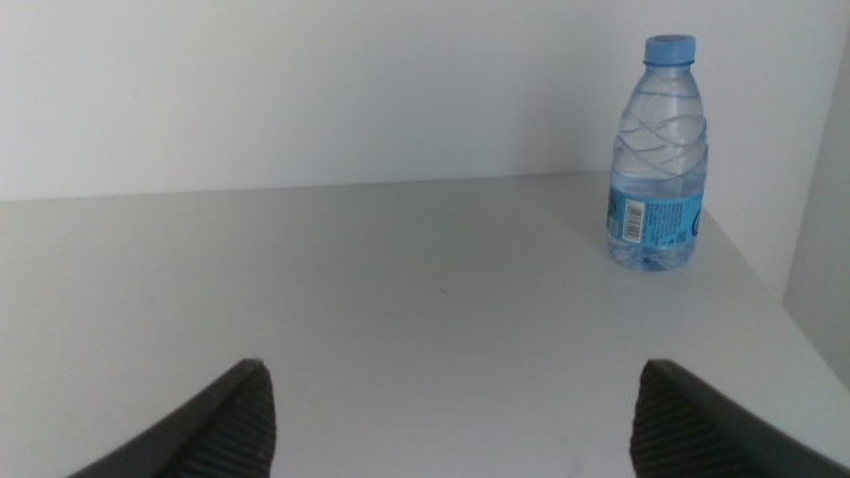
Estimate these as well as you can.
Q1. Still short of the bottle at <659, 158> after the jaws advance 45 cm straight ahead?
A1. No.

Q2. How far is the bottle at <659, 158> laterally from where the fingertips are?
A2. Right: 15.1 cm.

